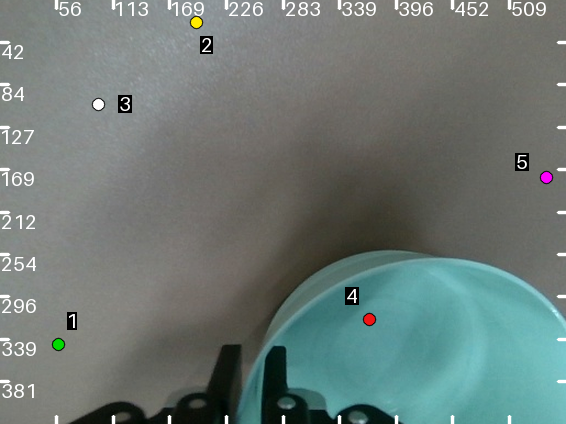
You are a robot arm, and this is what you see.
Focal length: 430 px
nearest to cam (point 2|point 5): Point 2
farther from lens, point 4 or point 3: Point 4
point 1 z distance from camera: 0.172 m
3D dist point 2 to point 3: 0.046 m
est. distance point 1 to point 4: 0.131 m
